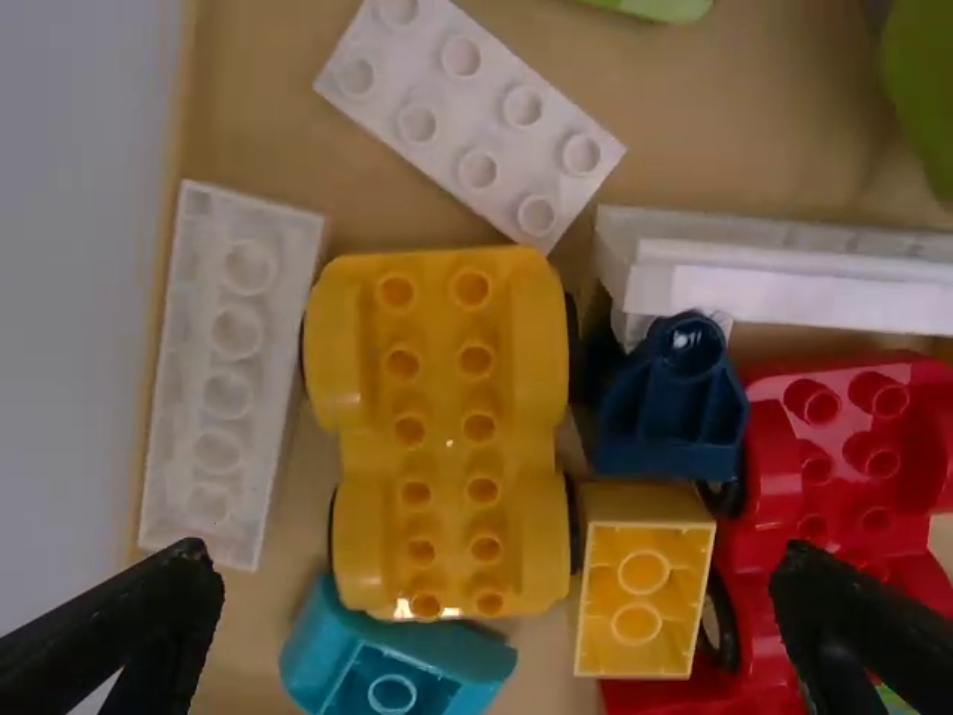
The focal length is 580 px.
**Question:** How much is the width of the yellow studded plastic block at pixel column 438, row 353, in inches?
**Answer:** roughly 2.0 inches

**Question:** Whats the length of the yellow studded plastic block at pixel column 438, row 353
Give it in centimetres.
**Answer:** 9.4 centimetres end to end.

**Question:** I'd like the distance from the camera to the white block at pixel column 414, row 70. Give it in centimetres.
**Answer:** Somewhere near 13.2 centimetres.

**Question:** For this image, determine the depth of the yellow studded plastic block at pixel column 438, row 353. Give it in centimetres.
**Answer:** Roughly 13.6 centimetres from the viewpoint.

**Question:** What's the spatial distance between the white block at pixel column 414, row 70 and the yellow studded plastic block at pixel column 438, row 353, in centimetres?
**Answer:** Estimated: 6.5 centimetres.

